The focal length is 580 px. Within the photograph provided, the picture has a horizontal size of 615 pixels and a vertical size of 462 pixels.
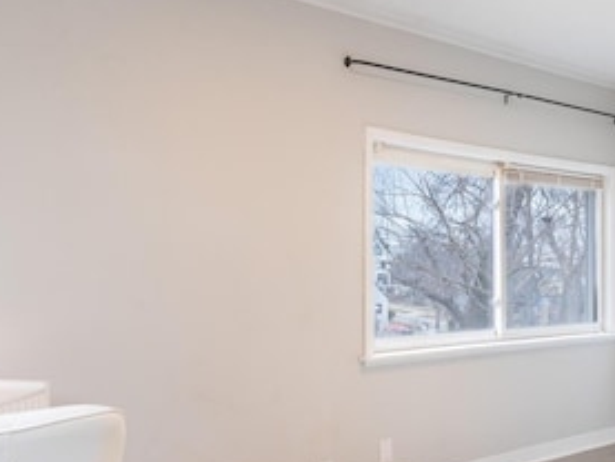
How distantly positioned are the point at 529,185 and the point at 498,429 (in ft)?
5.28

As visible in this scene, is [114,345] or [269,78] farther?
[269,78]

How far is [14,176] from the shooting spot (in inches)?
85.2

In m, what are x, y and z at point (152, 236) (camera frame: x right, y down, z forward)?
(-0.66, 0.04, 2.44)

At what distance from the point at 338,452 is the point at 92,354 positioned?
134 cm

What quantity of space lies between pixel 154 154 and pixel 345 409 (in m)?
1.56

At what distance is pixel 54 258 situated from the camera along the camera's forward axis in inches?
87.1

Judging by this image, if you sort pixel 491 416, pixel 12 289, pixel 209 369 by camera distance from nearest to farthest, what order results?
pixel 12 289, pixel 209 369, pixel 491 416

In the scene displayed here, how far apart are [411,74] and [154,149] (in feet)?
5.13

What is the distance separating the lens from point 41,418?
1.17m

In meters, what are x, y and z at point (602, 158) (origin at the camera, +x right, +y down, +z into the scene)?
(2.12, -0.49, 4.34)

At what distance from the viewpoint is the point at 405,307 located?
334cm

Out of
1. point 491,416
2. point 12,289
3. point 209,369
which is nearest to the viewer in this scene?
point 12,289

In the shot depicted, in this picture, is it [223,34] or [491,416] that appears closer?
[223,34]

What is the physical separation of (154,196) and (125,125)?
0.31 metres

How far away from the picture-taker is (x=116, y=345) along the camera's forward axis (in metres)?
2.31

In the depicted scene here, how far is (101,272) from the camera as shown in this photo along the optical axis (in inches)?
90.8

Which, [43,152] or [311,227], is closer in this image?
[43,152]

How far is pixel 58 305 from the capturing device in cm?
220

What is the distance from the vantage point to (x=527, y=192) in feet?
13.1

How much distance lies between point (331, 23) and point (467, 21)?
0.79 m

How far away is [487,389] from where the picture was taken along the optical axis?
3476 millimetres

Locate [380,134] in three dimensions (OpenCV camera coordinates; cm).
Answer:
(38, -49, 315)
